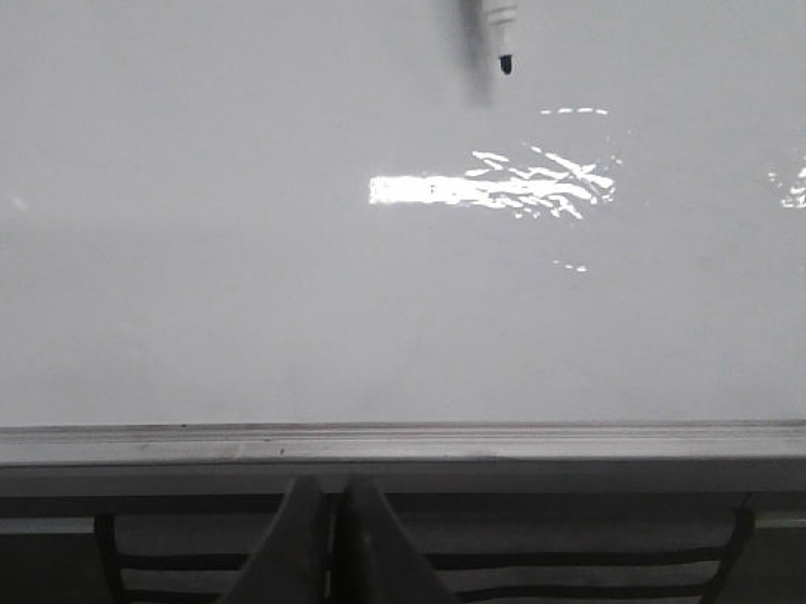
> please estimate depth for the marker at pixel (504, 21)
0.31 m
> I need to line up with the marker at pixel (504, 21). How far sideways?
right 0.08 m
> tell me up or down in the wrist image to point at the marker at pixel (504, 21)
up
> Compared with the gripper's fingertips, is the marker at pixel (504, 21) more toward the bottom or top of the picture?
top
